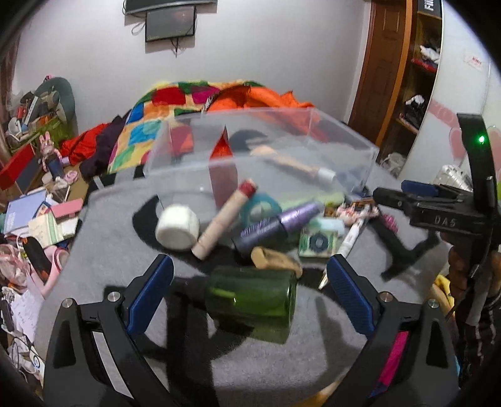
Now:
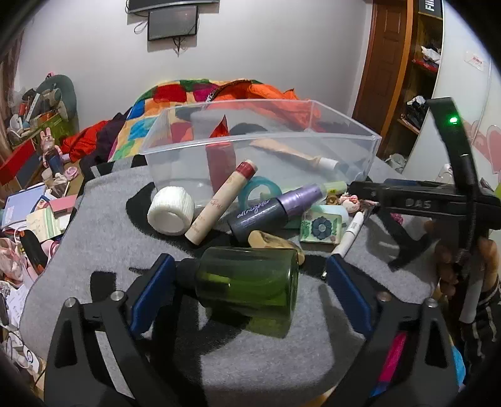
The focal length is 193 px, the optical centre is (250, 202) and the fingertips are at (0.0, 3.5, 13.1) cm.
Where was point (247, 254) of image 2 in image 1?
[250, 274]
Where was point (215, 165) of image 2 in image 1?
[218, 182]
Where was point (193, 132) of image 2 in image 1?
[194, 139]
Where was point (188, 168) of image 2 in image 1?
[191, 182]
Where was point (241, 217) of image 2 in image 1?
[244, 235]
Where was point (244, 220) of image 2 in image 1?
[246, 238]
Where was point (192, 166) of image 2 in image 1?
[195, 180]
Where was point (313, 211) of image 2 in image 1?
[311, 226]
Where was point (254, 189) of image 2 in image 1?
[255, 206]
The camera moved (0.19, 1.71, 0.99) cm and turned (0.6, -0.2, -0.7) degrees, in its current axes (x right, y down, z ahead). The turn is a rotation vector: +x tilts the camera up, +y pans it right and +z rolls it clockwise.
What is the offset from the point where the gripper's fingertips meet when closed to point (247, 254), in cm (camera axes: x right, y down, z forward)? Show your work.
Match in image 1: (250, 274)
Lens distortion: too large to triangulate
Depth by eye ≈ 10.0 cm
Right of the camera = (x - centre x) · depth / focal length = (247 - 250) · 10.0 / 193 = -0.2 cm
Down from the camera = (y - centre y) · depth / focal length = (254 - 202) · 10.0 / 193 = 2.7 cm
Offset = (right, down, depth) - fingertips = (-0.2, 2.7, 10.0) - (0.0, 3.5, 13.1) = (-0.2, -0.8, -3.1) cm
Between the fingers? maybe
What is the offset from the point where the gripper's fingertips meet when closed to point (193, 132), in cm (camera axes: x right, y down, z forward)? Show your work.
Match in image 1: (194, 139)
Lens distortion: too large to triangulate
Depth by eye ≈ 28.1 cm
Right of the camera ≈ -9.0 cm
Down from the camera ≈ -11.0 cm
Offset = (right, down, depth) - fingertips = (-9.0, -11.0, 28.1) - (0.0, 3.5, 13.1) = (-9.0, -14.5, 15.0) cm
Between the fingers? no
